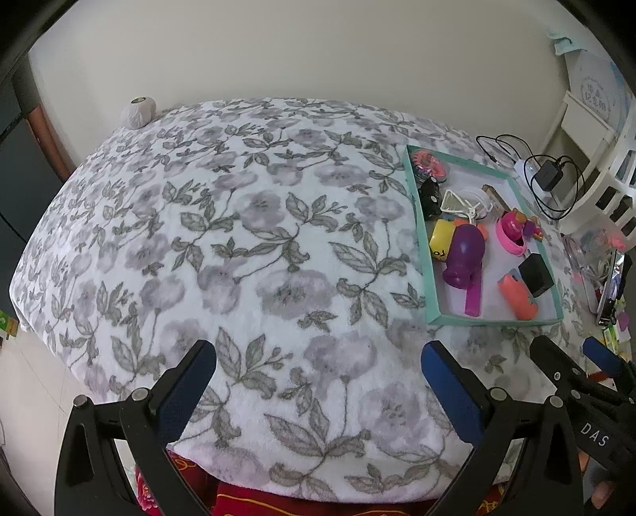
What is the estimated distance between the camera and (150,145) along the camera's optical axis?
42.2 cm

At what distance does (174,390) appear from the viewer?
69 mm

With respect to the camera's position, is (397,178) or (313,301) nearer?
(313,301)

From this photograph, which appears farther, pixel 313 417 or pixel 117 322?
pixel 117 322

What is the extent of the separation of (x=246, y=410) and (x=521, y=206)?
0.515m

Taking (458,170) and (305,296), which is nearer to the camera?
(305,296)

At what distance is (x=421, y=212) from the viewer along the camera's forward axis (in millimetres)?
275

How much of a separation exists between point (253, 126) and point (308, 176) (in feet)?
0.692

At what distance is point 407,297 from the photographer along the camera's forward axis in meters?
0.255

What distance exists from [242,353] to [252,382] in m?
0.030

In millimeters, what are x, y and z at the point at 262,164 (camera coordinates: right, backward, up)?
(-87, -359, 175)

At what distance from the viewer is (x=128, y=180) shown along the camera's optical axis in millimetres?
359

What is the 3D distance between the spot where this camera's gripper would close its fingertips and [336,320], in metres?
0.113

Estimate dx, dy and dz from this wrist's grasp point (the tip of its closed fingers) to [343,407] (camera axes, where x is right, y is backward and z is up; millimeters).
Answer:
(24, -69, -89)

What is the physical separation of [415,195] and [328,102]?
37.9 cm

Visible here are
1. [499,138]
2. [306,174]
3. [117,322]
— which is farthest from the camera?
[499,138]

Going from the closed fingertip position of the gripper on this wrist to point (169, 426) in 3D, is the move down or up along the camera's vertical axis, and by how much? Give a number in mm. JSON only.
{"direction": "down", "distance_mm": 18}

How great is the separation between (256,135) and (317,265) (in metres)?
0.307

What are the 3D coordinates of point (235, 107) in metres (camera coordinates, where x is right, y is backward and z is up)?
(-0.206, -0.486, 0.417)

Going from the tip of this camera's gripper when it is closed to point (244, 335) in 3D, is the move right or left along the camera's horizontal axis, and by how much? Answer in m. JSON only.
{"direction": "left", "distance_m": 0.073}

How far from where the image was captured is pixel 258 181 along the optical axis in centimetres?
33.9

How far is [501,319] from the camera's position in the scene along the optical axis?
9.37 inches

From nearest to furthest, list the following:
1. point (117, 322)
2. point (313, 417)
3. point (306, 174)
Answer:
point (313, 417)
point (117, 322)
point (306, 174)

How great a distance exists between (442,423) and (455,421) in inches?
6.59

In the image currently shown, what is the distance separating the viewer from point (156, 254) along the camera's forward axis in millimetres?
275

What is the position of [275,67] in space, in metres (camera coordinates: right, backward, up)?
(-0.105, -0.453, 0.526)

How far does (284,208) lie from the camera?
0.312m
